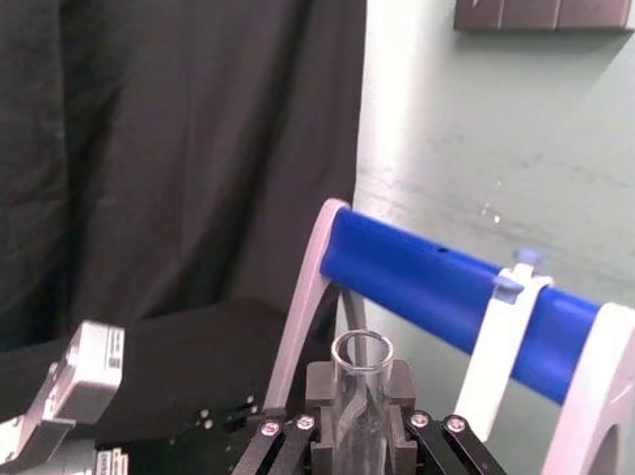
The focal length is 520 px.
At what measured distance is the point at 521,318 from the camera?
342mm

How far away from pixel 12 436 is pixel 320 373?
0.264m

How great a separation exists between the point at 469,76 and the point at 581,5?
0.679 feet

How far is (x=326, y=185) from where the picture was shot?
0.926 m

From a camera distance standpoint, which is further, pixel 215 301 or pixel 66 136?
pixel 215 301

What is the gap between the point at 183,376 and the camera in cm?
68.7

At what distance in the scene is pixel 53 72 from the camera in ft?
2.165

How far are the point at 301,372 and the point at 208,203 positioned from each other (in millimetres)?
294

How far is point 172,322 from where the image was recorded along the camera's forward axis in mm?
804

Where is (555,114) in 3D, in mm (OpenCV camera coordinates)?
(339, -176, 723)

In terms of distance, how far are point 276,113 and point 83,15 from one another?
307mm

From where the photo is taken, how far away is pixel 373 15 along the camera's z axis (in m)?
0.853

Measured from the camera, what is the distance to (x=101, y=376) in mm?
275

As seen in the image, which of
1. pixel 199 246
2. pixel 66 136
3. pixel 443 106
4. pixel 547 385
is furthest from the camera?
pixel 443 106

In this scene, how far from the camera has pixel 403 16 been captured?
2.900 ft

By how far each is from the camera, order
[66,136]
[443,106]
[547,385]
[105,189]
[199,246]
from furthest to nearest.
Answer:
[443,106]
[199,246]
[105,189]
[66,136]
[547,385]

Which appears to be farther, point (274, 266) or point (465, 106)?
point (274, 266)

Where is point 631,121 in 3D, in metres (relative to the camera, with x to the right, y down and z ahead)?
(0.402, -0.149, 0.647)

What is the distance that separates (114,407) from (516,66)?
720 mm

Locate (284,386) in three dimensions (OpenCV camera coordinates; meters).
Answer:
(-0.034, 0.155, 0.545)

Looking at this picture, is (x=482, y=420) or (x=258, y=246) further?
(x=258, y=246)

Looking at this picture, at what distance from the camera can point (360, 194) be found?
108.3 centimetres

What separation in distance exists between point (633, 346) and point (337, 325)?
0.766m
